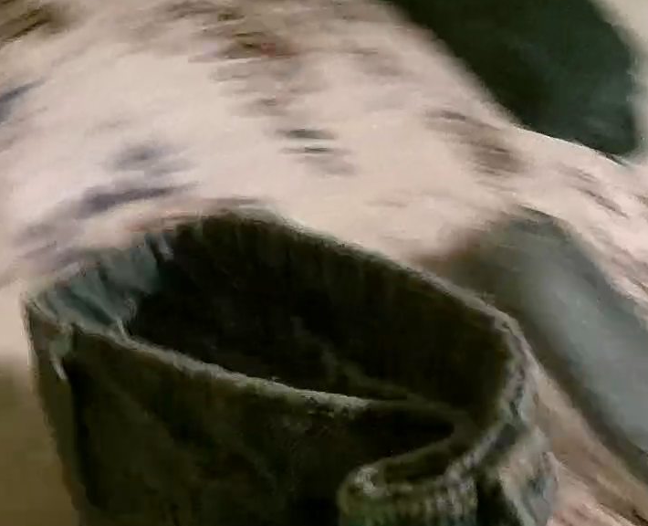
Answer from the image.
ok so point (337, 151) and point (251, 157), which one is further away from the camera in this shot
point (337, 151)
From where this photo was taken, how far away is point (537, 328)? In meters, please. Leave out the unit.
0.373
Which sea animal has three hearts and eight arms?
An octopus
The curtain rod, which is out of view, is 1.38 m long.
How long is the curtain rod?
The curtain rod is 1.38 m long.
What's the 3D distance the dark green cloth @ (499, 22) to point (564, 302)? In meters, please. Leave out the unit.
0.864
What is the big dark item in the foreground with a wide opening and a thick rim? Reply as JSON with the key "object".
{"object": "piece of clothing or cloth"}
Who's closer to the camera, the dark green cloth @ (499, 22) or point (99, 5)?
point (99, 5)
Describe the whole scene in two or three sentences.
A dark, greenish cloth item with an open, folded edge fills the foreground. Behind it is a pale, pinkish surface with blurry brown and purplish markings, with more dark and grey-green shapes toward the right. The picture is quite blurry, as if the camera was moving.
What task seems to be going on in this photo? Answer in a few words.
Handling or sorting laundry
